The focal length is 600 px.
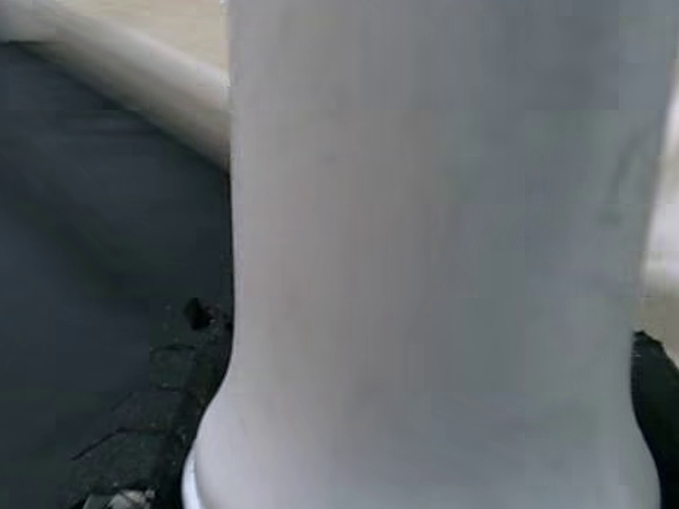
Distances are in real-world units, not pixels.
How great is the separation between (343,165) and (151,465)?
3.6cm

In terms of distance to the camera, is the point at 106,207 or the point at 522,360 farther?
the point at 106,207

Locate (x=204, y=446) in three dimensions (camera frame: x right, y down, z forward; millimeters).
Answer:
(-14, 21, 64)

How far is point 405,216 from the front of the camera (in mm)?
58

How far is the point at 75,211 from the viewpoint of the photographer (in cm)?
29.1

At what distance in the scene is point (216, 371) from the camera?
0.08 metres

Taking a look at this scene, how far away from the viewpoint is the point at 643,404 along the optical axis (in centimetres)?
6.9

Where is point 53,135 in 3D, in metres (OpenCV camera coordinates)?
(-0.160, -0.066, 0.338)

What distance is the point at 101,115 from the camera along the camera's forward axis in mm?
354

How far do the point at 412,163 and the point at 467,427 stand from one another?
2.5 cm

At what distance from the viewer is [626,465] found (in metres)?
0.06

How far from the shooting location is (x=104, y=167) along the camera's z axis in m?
0.32

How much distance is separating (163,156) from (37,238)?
0.08 metres

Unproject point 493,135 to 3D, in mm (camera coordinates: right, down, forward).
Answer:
(14, -11, 56)

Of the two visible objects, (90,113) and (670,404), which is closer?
(670,404)

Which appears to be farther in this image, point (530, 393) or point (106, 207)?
point (106, 207)

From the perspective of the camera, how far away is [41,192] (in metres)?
0.30

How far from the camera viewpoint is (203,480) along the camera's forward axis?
2.44 inches

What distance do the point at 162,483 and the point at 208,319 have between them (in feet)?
0.10

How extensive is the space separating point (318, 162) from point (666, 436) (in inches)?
1.90
